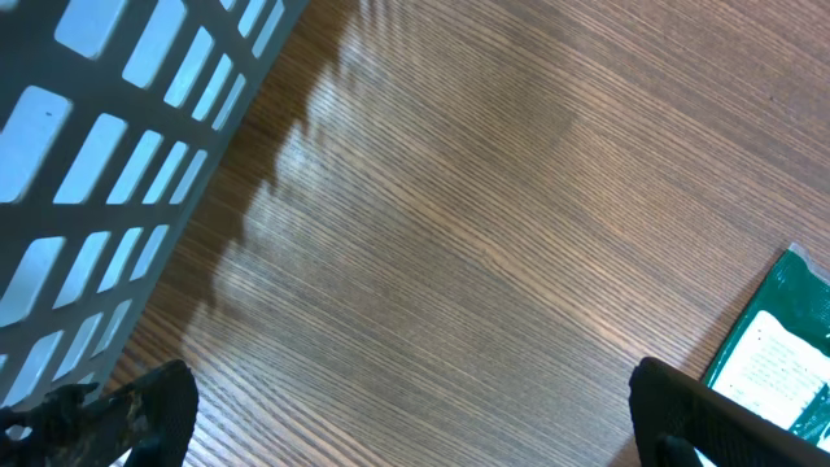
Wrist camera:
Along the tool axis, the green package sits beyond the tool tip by 10.8 cm.
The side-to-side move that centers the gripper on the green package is 20.0 cm to the right.
